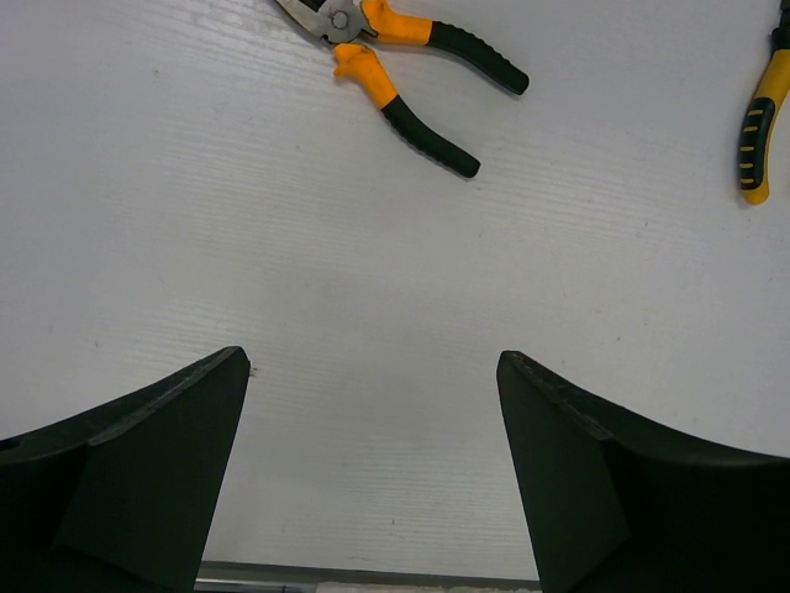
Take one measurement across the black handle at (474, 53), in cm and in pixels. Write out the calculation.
True size ≈ 5.7 cm
Edge pixels: (432, 30), (528, 83)
Apparent size = √((528 − 432)² + (83 − 30)²) = 110 px
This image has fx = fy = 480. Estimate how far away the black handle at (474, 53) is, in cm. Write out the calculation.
Depth = focal length × true size ÷ apparent size = 480 × 5.7 ÷ 110 = 24.9 cm
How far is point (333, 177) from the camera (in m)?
0.26
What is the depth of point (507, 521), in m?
0.34
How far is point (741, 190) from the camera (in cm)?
28.9
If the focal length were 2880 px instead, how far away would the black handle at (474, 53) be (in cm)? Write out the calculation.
Depth = focal length × true size ÷ apparent size = 2880 × 5.7 ÷ 110 = 149.2 cm
